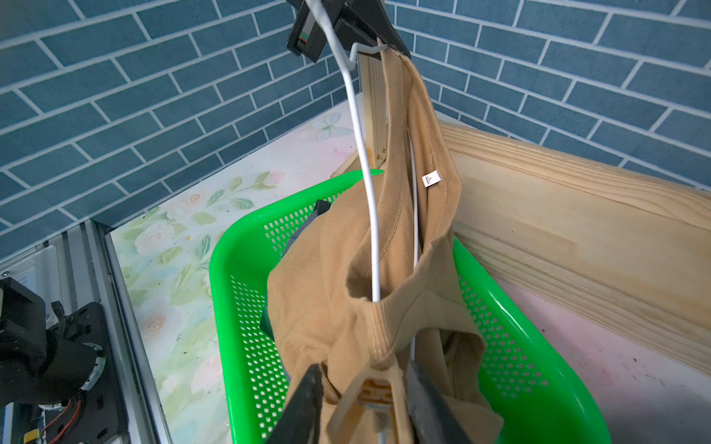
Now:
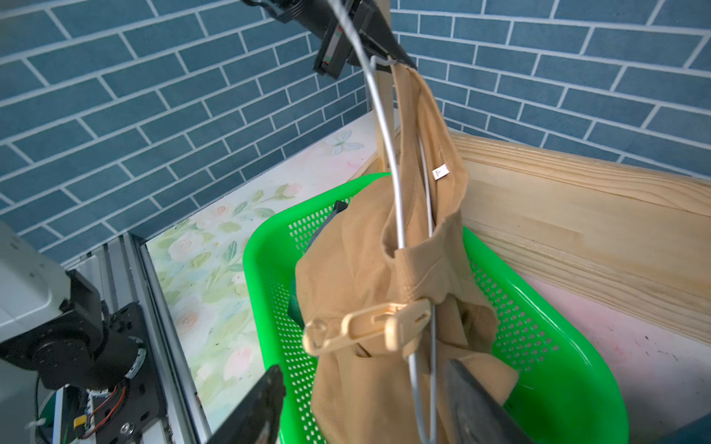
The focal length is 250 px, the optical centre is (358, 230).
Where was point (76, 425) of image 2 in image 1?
[26, 441]
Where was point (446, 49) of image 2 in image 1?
[447, 26]
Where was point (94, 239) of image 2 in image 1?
[51, 226]
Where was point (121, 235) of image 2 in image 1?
[83, 223]
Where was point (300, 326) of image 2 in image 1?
[273, 340]
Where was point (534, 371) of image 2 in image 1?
[519, 399]
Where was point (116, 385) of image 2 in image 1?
[70, 398]
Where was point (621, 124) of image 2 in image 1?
[628, 125]
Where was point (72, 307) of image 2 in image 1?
[4, 326]
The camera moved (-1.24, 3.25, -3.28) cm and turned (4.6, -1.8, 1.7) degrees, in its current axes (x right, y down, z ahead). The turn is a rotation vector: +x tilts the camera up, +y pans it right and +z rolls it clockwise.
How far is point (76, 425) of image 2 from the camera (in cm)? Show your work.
In image 1: (26, 441)
Lens distortion: small, but non-square pixels can throw off triangulation
Estimated depth ≈ 31.0 cm
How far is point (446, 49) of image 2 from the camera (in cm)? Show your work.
In image 1: (447, 26)
Lens distortion: small, but non-square pixels can throw off triangulation
Estimated depth ≈ 56.9 cm
